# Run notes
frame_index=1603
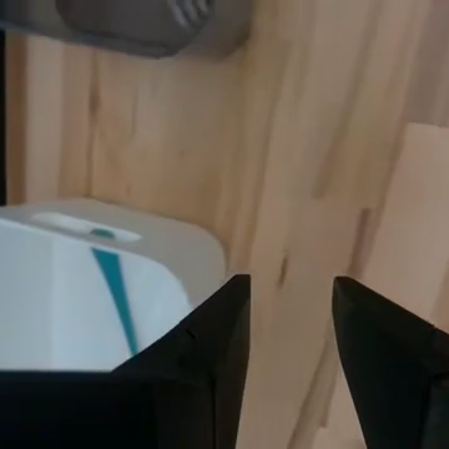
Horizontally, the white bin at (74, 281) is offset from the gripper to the left.
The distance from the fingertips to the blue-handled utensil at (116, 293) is 8.0 inches.
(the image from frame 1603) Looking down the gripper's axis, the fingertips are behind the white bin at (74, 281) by 6.1 inches.
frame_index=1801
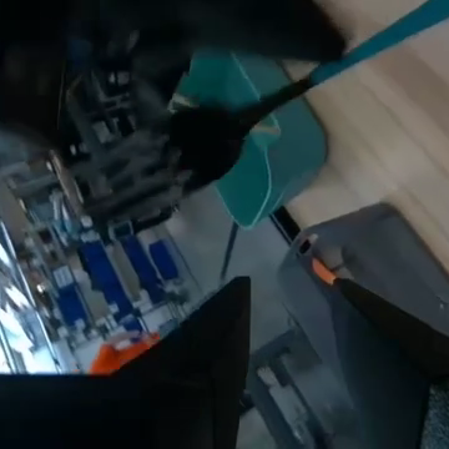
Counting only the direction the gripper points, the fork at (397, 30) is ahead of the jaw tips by 2.1 inches.
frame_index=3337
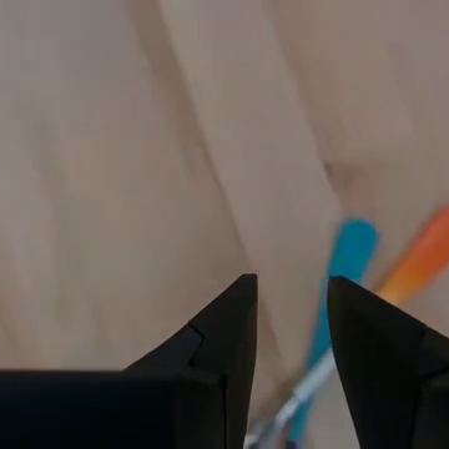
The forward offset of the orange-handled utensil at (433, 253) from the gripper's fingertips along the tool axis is 2.8 inches.
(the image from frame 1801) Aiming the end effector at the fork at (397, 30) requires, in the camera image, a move up.
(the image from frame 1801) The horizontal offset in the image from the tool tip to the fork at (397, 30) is 1.4 inches to the right.
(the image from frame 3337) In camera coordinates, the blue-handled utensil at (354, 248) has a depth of 7.1 inches.
